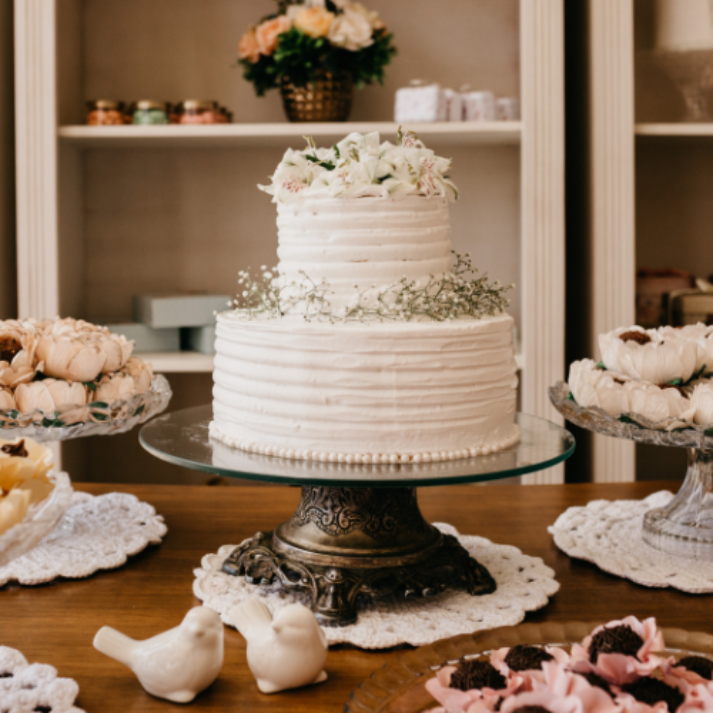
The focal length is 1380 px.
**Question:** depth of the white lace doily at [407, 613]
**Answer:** 1078 mm

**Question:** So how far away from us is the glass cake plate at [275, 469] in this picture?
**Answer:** 1060 mm

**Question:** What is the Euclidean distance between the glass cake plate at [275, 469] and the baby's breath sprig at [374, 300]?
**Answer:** 175 mm

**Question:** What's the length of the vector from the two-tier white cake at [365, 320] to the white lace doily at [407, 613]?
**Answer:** 239 mm

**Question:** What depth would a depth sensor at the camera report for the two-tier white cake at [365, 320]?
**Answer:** 1131 mm

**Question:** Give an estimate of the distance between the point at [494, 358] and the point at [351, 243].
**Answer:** 152 mm

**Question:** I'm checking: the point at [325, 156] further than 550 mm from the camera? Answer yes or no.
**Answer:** yes

